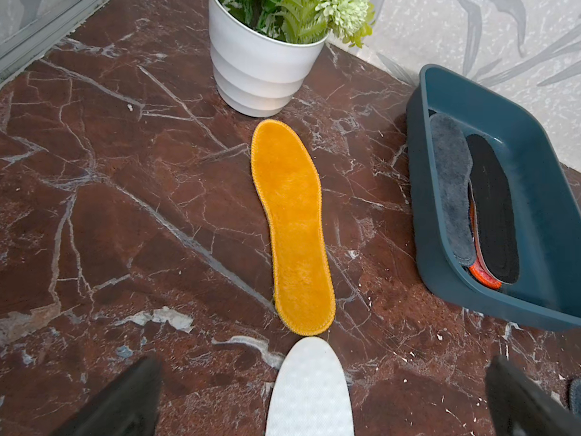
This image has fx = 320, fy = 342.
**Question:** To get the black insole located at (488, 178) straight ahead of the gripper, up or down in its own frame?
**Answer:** down

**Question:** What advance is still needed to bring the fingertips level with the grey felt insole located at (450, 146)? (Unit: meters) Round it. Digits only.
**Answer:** 0.38

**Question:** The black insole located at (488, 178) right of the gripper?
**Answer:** Yes.

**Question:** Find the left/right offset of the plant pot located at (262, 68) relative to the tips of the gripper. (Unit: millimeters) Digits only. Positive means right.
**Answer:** -64

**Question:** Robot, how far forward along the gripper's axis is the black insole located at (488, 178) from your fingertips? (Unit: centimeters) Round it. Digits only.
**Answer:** 37

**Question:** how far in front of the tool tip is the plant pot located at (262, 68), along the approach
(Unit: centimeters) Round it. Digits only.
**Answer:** 28

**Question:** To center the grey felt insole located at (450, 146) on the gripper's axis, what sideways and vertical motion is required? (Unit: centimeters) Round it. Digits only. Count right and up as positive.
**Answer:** [18, -6]

